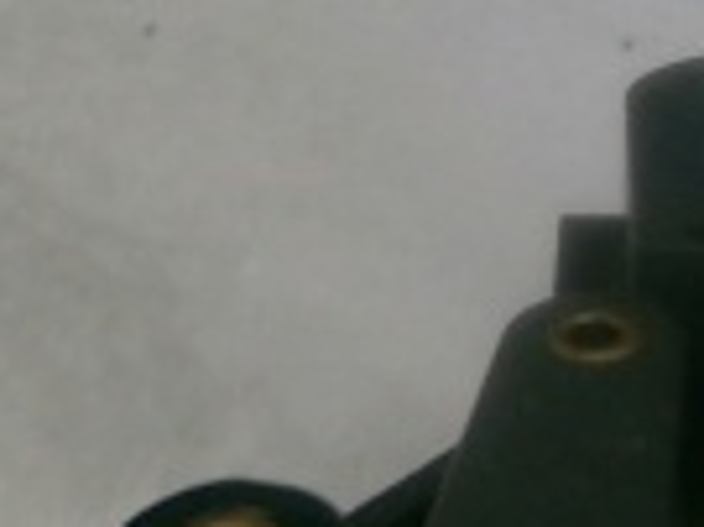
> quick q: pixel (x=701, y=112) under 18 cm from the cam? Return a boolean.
True
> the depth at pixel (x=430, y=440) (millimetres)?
Approximately 148 mm
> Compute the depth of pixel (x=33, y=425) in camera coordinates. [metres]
Approximately 0.165 m
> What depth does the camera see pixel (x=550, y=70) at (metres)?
Approximately 0.183 m
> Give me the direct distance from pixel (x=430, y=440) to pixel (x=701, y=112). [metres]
Approximately 0.068 m
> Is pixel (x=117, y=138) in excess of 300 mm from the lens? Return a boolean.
False
